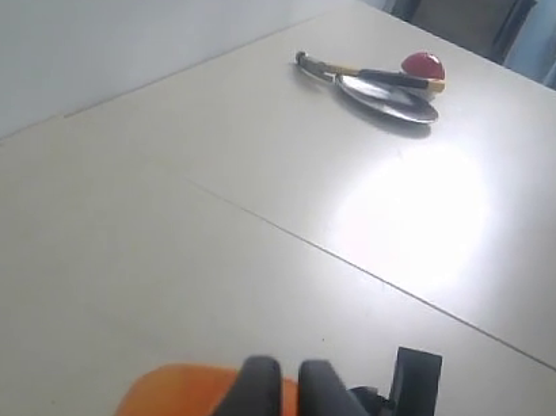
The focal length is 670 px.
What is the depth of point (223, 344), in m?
0.536
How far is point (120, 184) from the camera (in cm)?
67.0
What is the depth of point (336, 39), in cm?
141.1
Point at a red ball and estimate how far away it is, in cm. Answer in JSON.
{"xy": [423, 63], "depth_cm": 127.3}
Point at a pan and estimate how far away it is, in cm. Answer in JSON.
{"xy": [384, 95], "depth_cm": 116.6}
